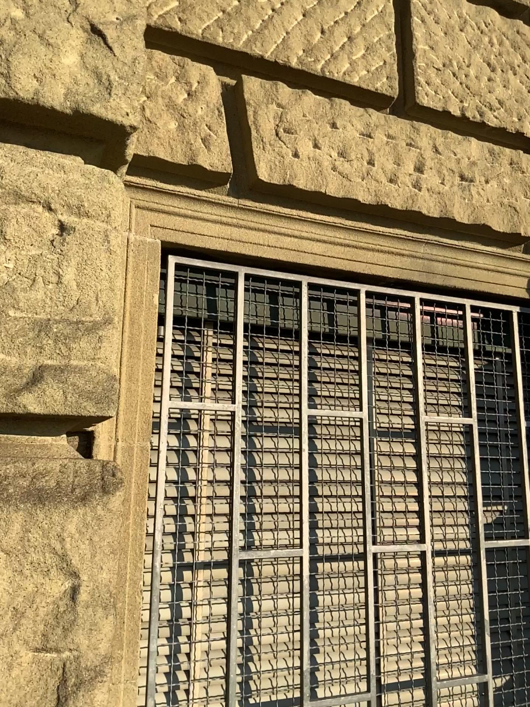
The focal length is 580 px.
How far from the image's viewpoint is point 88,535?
84 cm

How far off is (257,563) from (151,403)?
20.8 inches

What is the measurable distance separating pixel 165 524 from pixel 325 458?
1.57 ft

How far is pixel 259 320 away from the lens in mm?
1654

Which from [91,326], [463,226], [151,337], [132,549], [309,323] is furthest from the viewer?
[463,226]

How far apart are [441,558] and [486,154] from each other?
4.20 feet

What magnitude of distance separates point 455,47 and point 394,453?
1.33 metres

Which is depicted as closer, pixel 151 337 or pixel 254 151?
pixel 151 337

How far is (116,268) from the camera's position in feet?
3.27

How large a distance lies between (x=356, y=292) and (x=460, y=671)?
120 cm

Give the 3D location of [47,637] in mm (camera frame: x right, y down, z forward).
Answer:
(-301, 404, 810)

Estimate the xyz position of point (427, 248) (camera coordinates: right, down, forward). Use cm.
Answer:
(50, -30, 180)

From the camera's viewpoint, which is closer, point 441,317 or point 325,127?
point 325,127

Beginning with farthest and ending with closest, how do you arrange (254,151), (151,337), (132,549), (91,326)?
1. (254,151)
2. (151,337)
3. (132,549)
4. (91,326)

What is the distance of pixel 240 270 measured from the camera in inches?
62.8

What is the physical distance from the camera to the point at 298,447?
1.60 metres

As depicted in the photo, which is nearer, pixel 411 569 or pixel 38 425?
pixel 38 425

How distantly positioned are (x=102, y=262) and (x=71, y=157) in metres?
0.23

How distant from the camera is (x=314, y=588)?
5.17 feet

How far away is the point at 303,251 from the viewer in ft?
5.35

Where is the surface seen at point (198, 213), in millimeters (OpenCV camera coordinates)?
(-169, -345, 1514)

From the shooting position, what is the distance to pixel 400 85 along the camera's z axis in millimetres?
1827

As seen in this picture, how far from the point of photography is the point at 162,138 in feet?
3.71
